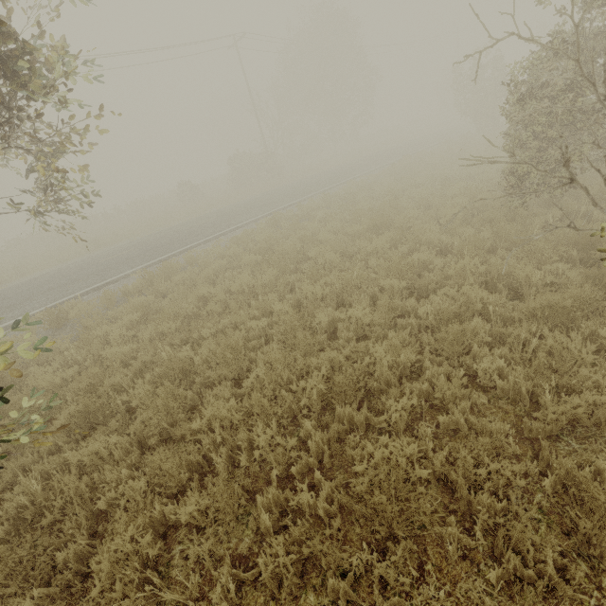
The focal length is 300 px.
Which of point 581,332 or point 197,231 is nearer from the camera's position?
point 581,332

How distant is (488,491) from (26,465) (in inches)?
229

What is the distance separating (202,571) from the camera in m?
2.81

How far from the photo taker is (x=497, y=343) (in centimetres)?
446

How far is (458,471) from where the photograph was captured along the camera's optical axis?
115 inches

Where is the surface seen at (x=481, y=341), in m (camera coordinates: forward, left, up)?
(4.35, -2.56, -0.55)

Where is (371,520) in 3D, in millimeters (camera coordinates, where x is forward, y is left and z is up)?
(2748, -623, -1971)

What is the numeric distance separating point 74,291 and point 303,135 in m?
34.7

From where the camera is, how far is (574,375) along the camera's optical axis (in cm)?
361

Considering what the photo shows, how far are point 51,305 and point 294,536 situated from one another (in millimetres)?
11720

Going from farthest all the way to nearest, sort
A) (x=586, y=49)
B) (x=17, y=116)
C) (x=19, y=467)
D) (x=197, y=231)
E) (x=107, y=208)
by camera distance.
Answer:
1. (x=107, y=208)
2. (x=197, y=231)
3. (x=586, y=49)
4. (x=19, y=467)
5. (x=17, y=116)

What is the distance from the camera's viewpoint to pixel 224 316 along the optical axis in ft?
22.2

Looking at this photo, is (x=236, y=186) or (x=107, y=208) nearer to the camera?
(x=236, y=186)

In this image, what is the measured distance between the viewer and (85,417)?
4633mm

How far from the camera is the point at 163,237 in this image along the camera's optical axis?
1616 cm

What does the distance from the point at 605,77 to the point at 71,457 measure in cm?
829

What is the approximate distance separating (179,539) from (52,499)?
1675 millimetres

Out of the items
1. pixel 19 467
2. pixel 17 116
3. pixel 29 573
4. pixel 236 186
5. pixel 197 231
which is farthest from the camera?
pixel 236 186

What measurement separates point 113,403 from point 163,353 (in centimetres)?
112

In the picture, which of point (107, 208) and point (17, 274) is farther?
point (107, 208)

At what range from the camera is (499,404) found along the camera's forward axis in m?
3.65

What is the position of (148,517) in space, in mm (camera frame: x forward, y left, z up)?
(3092, 1580, -2188)
